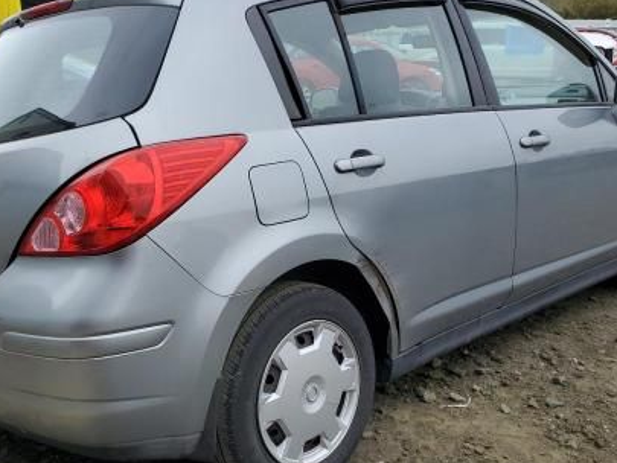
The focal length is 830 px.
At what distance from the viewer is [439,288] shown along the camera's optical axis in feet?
9.82

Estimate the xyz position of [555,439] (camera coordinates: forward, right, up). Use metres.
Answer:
(3.02, 0.88, -0.75)

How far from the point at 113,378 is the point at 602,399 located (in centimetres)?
210

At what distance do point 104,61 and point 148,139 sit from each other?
358 mm

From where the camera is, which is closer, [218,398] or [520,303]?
[218,398]

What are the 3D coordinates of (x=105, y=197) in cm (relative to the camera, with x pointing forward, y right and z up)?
(211, -52, 9)

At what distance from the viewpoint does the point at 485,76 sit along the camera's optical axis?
3319mm

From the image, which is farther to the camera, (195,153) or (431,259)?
(431,259)

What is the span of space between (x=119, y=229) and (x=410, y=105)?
1.30m

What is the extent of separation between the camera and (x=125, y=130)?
220cm

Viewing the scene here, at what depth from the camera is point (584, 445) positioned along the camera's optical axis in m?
2.98

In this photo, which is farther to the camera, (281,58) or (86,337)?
(281,58)

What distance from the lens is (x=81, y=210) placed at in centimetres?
212

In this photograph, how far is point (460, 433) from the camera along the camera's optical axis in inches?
121

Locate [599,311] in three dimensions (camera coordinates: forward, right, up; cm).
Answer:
(438, 150, -41)

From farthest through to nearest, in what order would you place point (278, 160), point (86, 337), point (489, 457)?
1. point (489, 457)
2. point (278, 160)
3. point (86, 337)

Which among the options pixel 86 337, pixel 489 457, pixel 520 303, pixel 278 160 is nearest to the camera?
pixel 86 337

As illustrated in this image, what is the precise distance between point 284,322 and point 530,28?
2.05 metres

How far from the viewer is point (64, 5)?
111 inches

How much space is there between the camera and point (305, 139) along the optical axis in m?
2.53

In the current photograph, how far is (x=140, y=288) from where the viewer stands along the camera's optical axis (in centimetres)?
209

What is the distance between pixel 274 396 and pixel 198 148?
767 millimetres

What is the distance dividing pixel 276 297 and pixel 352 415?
0.56 m
